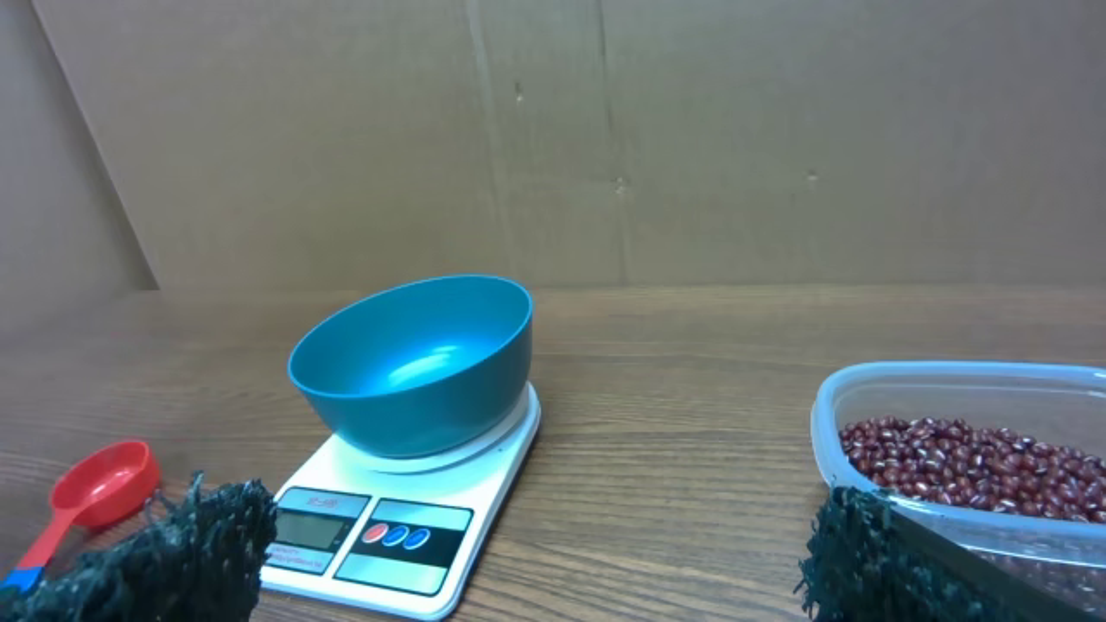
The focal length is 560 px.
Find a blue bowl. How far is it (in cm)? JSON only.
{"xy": [408, 370], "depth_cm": 45.6}
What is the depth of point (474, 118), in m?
0.63
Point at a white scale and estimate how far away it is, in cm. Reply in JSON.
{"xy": [386, 519], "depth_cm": 33.9}
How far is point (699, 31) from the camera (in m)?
0.52
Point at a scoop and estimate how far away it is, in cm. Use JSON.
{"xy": [106, 489], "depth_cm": 42.4}
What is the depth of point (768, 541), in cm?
30.7
